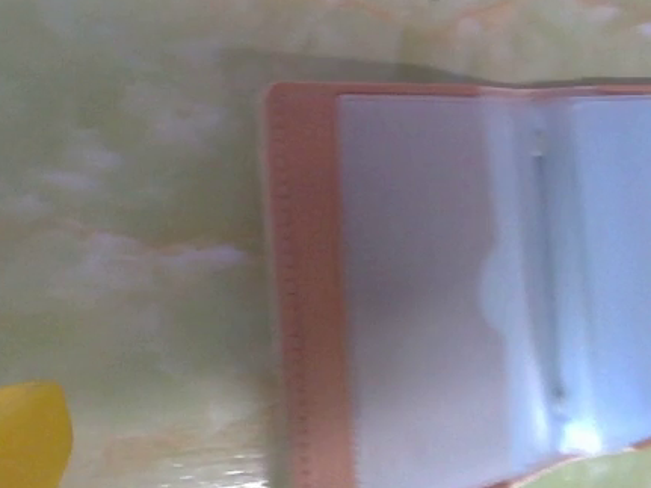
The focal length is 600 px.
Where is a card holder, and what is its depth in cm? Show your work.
Pixel: (508, 263)
Edges: (506, 90), (536, 472)
Span in pixels = sqrt((536 - 506)^2 + (472 - 90)^2) = 383 px
True span ≈ 10.1 cm
Distance from the camera = focal length * true span / span in pixels = 600 * 10.1 / 383 = 15.8 cm
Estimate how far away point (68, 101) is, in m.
0.131
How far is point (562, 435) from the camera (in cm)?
15.7
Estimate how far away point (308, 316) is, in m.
0.131
